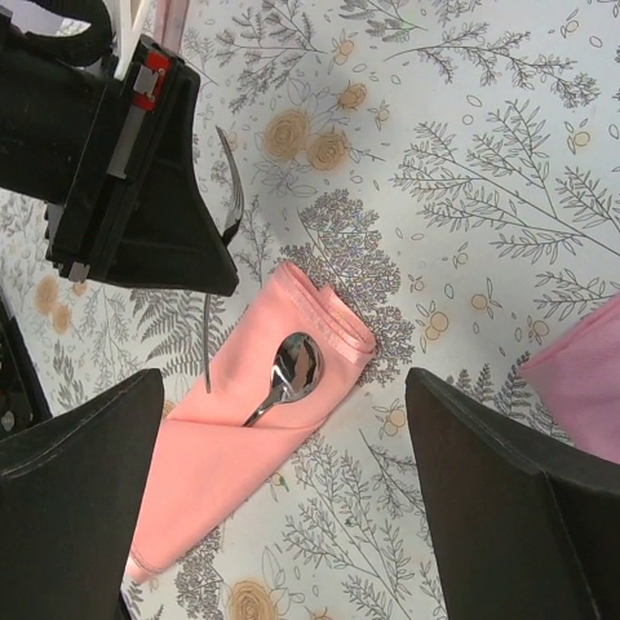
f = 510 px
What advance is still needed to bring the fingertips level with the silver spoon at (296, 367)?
Roughly 9.6 cm.

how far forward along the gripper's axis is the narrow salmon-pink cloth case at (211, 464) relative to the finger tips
Roughly 5.9 cm.

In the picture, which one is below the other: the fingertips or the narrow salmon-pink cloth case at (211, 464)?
The narrow salmon-pink cloth case at (211, 464).

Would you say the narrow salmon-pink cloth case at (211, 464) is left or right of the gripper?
Left.

